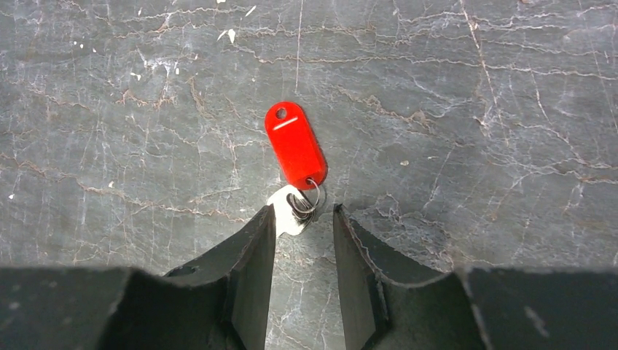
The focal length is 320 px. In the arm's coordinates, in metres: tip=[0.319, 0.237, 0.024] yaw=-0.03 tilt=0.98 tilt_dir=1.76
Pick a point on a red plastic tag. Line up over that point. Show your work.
Red plastic tag: at (288, 127)
Going straight down, the gripper lands at: (313, 209)
Offset right in the picture ≈ -0.012 m
Offset up in the picture ≈ 0.043 m
Picture right, in the arm's axes = (cos(yaw), sin(yaw)) = (cos(-0.03), sin(-0.03)) = (1.000, -0.030)
Picture up, in the arm's axes = (-sin(yaw), cos(yaw)) = (0.030, 1.000)
Move = offset right * picture right + offset up * picture up = -0.012 * (1.000, -0.030) + 0.043 * (0.030, 1.000) = (-0.011, 0.043) m
Target = tip + move = (0.319, 0.237) + (-0.011, 0.043) = (0.308, 0.280) m
Distance to move = sqrt((-0.011)^2 + 0.043^2) = 0.044 m
Lined up already (within 0.02 m)? 0.044 >= 0.02, so no
